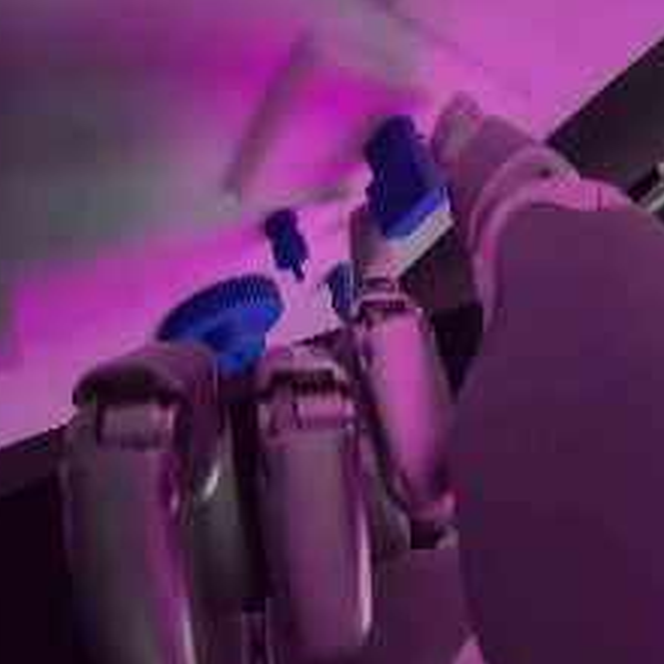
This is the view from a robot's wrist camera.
[request] Which one is farther, camera-wise: the small blue peg at x=288, y=230 or the point at x=191, y=92? Reply in plain English.
[reply] Of the small blue peg at x=288, y=230 and the point at x=191, y=92, the more remote from the camera is the small blue peg at x=288, y=230.
[request] what is distance of the small blue block at x=396, y=173 to the camera
(Unit: cm) Reply in plain English.
[reply] From the lens, the small blue block at x=396, y=173 is about 11.6 centimetres away.
[request] In this photo, does the point at x=179, y=324 lie less than 44 centimetres from the point the shot was taken from? Return a boolean.
[reply] true
[request] What depth does the camera see the gear at x=218, y=318 at, in cm? Reply in plain English.
[reply] From the viewpoint of this photo, the gear at x=218, y=318 is 18.2 centimetres away.
[request] I'm trying to tell which is farther from the camera, the point at x=433, y=40 or the point at x=623, y=64. Reply in plain English.
[reply] In this photo, of the point at x=433, y=40 and the point at x=623, y=64, the more distant one is the point at x=623, y=64.
[request] So is the point at x=134, y=203 further from the camera than 20 centimetres, would you say? Return a boolean.
[reply] false
[request] How far away does the point at x=333, y=49 sit from the point where this was shot, in cm? Reply in plain English.
[reply] The image puts the point at x=333, y=49 at a depth of 9.2 centimetres.
